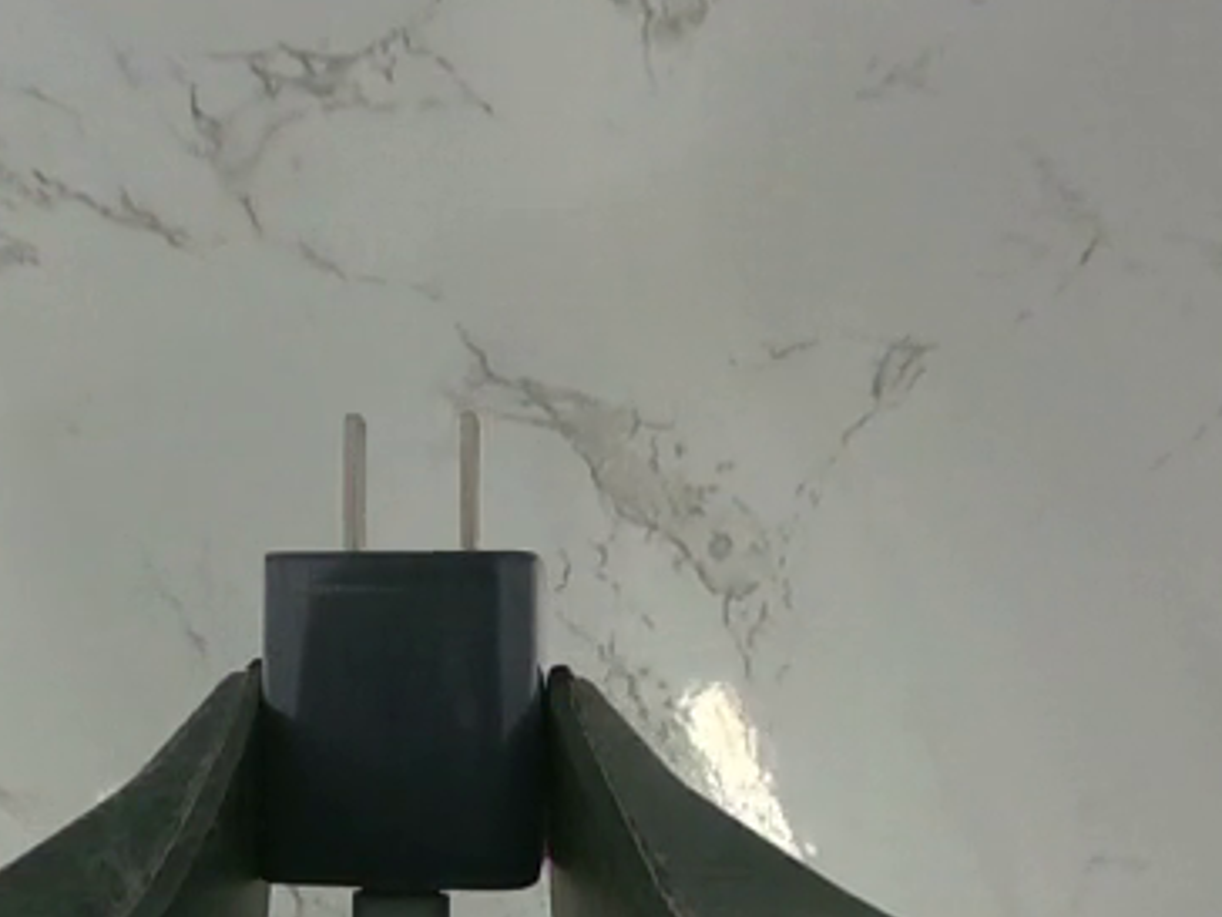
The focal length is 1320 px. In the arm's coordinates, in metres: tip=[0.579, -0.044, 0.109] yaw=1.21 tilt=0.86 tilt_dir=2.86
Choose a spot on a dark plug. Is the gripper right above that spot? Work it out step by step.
Dark plug: at (397, 639)
Going straight down, the gripper lands at: (410, 706)
Gap right in the picture ≈ 0.001 m
Gap up in the picture ≈ 0.009 m
Picture right, in the arm's axes = (cos(yaw), sin(yaw)) = (cos(1.21), sin(1.21)) = (0.353, 0.936)
Picture up, in the arm's axes = (-sin(yaw), cos(yaw)) = (-0.936, 0.353)
Move = gap right * picture right + gap up * picture up = 0.001 * (0.353, 0.936) + 0.009 * (-0.936, 0.353) = (-0.008, 0.004) m
Goal = tip + move = (0.579, -0.044) + (-0.008, 0.004) = (0.571, -0.040) m
Distance to move = sqrt((-0.008)^2 + 0.004^2) = 0.009 m
Lined up (within 0.02 m)? 0.009 < 0.02, so yes
